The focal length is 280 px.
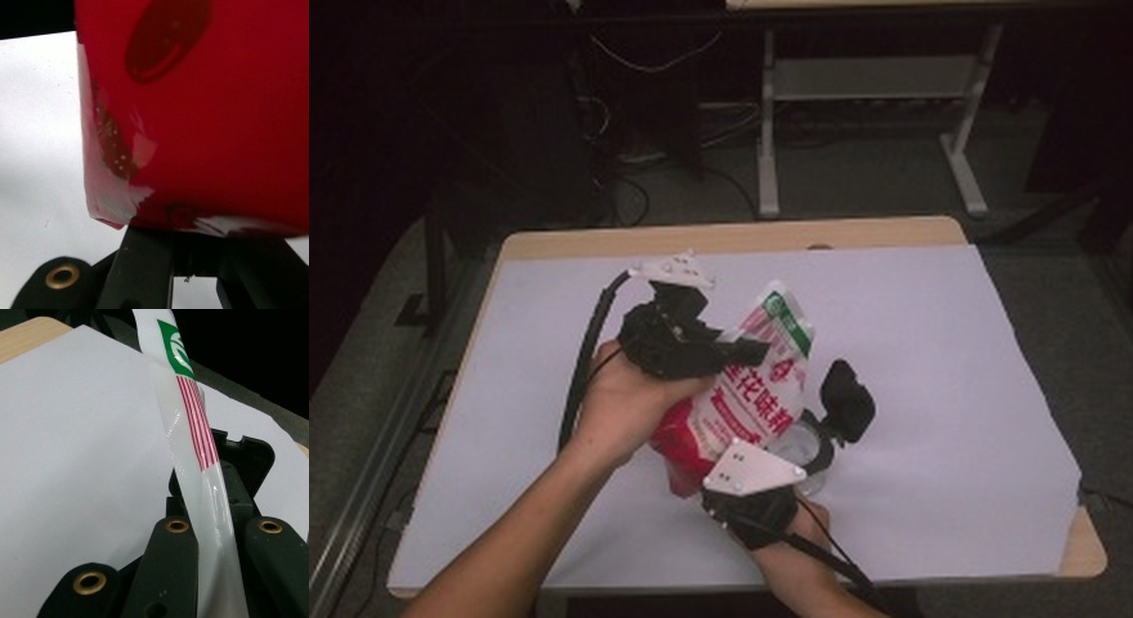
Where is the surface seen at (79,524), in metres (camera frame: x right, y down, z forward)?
(-0.081, 0.066, 0.312)

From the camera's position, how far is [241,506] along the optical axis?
84mm

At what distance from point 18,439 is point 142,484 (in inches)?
6.53

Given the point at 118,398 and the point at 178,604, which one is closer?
the point at 178,604

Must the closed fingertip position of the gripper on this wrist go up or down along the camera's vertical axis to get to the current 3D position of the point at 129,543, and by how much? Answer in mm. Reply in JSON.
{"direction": "down", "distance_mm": 80}

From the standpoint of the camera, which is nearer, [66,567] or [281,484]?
[66,567]

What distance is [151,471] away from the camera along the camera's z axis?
1.209 feet

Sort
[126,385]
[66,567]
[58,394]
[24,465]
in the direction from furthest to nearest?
1. [126,385]
2. [58,394]
3. [24,465]
4. [66,567]

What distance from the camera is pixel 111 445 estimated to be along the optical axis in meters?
0.38

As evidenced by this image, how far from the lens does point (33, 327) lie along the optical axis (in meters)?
0.56

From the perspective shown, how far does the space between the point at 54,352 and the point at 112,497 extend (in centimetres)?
29.7

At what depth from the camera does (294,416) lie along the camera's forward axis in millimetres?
1526

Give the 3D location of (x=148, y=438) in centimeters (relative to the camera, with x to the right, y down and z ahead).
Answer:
(-0.7, -3.6, 40.3)

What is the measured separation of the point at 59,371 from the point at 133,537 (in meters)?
0.30

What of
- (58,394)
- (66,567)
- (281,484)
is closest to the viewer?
(66,567)

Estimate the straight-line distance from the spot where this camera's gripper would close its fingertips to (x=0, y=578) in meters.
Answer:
0.25

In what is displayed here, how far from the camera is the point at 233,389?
1.54m

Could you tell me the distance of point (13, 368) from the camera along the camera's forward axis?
44.7 centimetres

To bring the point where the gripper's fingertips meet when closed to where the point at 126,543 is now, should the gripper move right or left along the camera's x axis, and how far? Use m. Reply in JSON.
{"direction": "left", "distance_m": 0.050}

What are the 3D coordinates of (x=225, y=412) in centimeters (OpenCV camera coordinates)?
(12.0, -8.5, 46.0)

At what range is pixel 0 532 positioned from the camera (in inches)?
11.67

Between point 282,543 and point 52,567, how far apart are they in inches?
10.51

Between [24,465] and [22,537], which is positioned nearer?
[22,537]

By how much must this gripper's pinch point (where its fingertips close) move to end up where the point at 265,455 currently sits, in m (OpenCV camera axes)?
(0.063, -0.014, 0.092)

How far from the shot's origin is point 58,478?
13.53 inches

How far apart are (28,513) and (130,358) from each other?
0.33 m

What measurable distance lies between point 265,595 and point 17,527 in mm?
296
